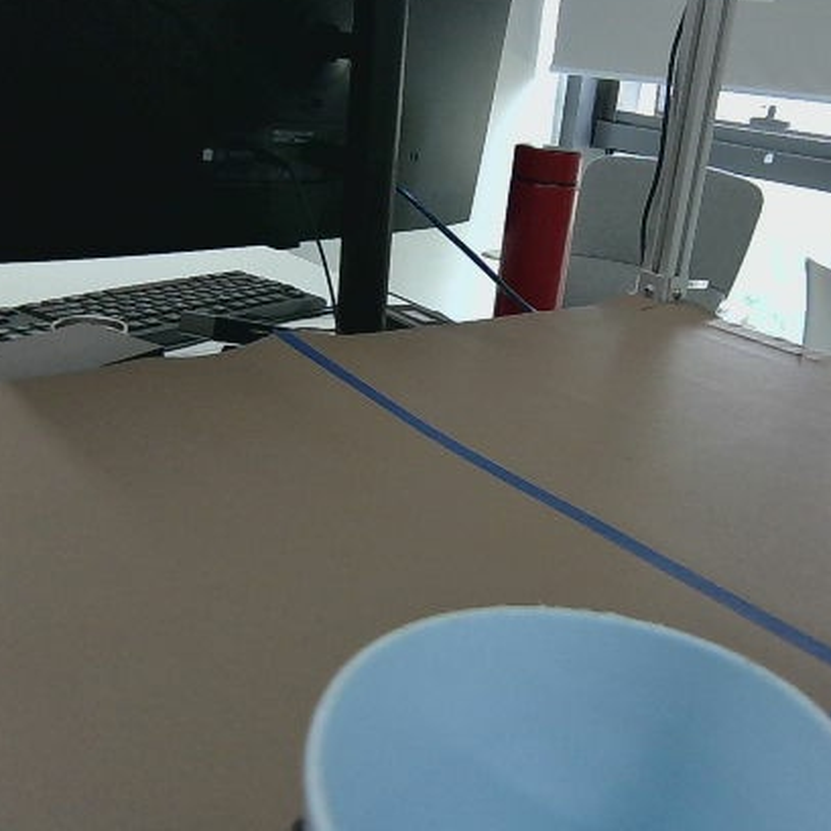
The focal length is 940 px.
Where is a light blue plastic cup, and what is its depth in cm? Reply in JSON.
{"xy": [498, 718], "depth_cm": 18.3}
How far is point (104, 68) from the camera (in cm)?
59.1
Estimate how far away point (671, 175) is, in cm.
79.5
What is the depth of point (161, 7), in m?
0.60
